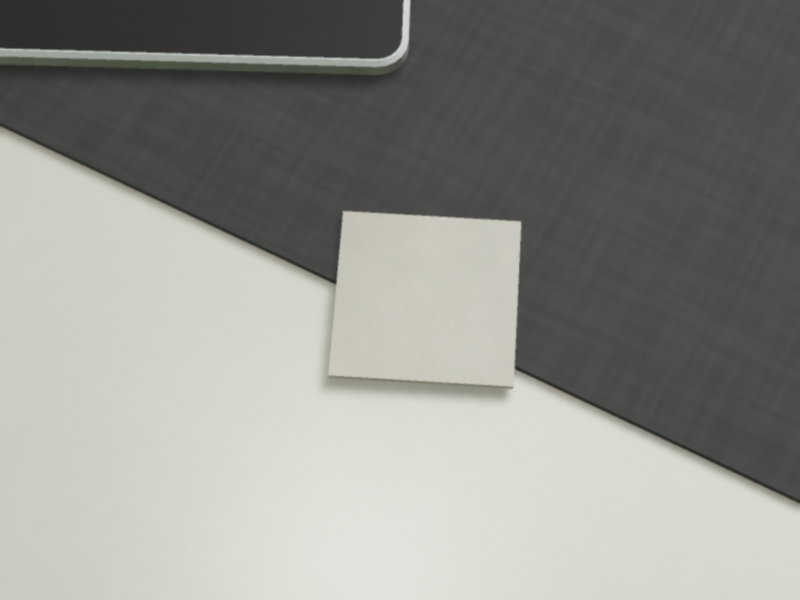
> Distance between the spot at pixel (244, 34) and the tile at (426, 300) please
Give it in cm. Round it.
I'd say 11 cm.
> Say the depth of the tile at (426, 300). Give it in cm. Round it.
It's 59 cm away.
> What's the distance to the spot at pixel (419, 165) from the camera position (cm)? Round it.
It's 61 cm away.
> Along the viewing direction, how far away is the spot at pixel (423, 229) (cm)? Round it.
About 60 cm from the camera.
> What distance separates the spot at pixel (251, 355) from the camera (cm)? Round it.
59 cm, roughly.
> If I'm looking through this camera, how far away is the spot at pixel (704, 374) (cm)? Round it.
Approximately 58 cm.
